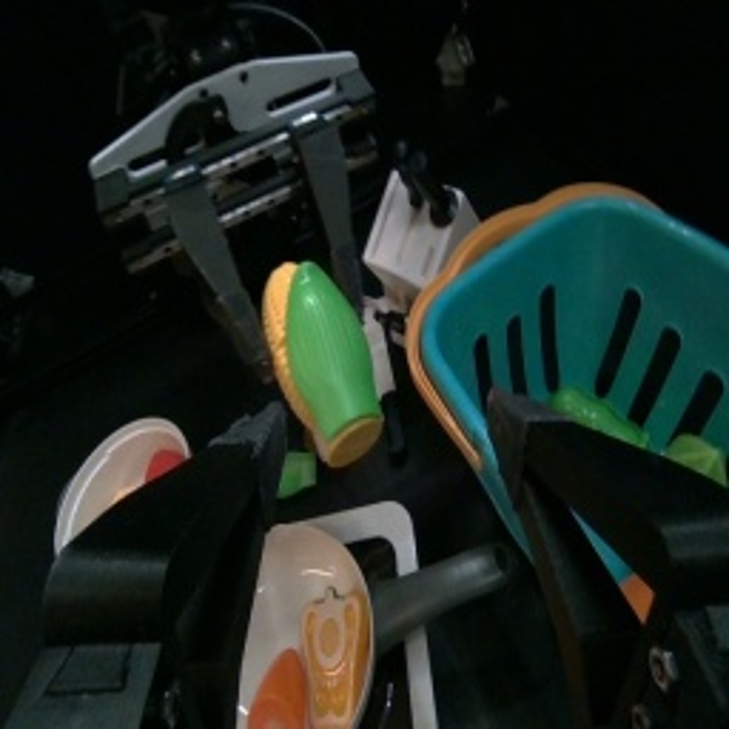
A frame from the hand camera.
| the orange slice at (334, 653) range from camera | 21cm |
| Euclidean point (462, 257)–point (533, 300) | 5cm |
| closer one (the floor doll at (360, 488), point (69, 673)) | no floor doll visible |
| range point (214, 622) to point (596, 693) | 9cm |
